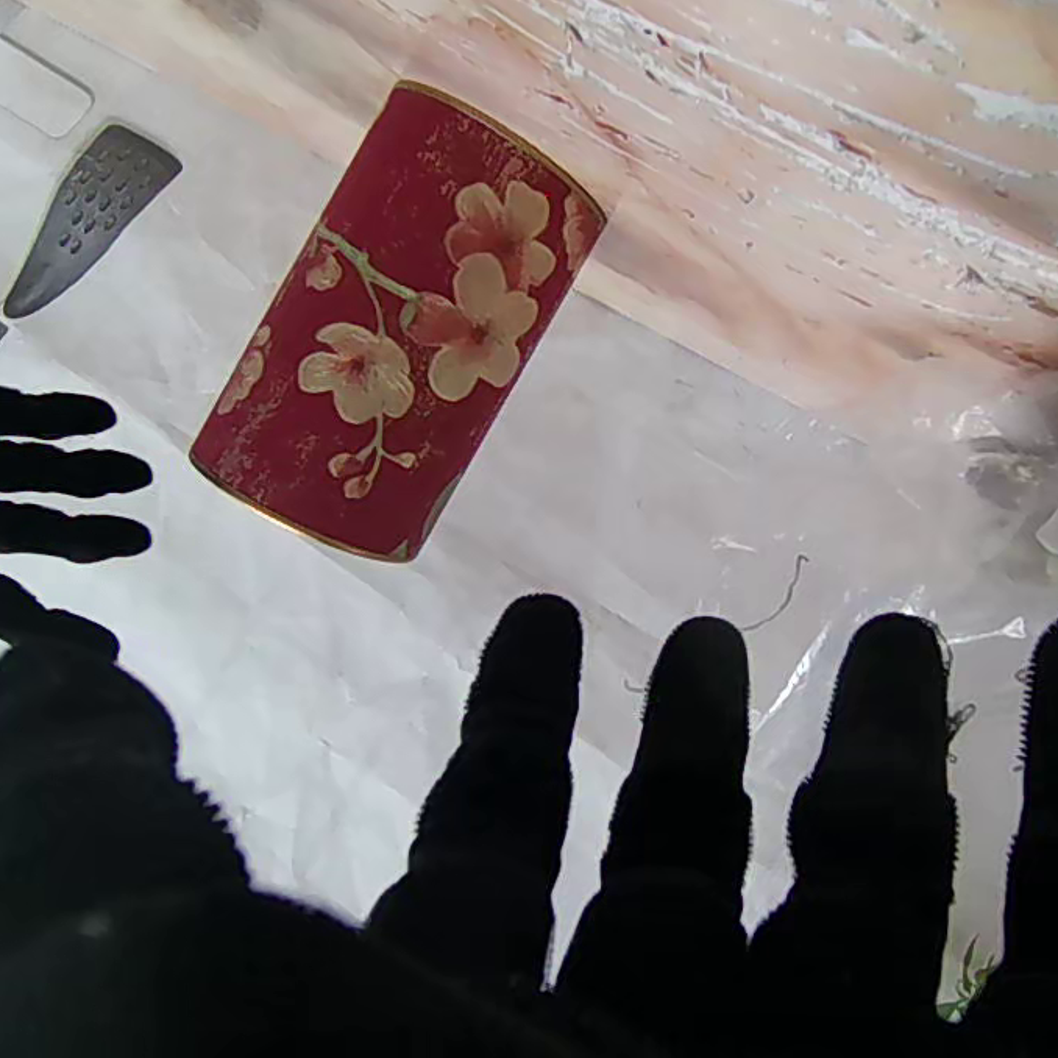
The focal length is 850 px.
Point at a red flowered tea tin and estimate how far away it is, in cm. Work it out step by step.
Position in the image: (461, 225)
Edge pixels: (289, 525), (512, 133)
Size in pixels = sqrt((512 - 289)^2 + (525 - 133)^2) = 451 px
Actual size ≈ 16.1 cm
Depth = focal length * actual size / size in pixels = 850 * 16.1 / 451 = 30.3 cm
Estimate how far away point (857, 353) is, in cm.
35.5
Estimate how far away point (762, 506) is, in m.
0.536
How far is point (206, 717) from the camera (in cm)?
56.2
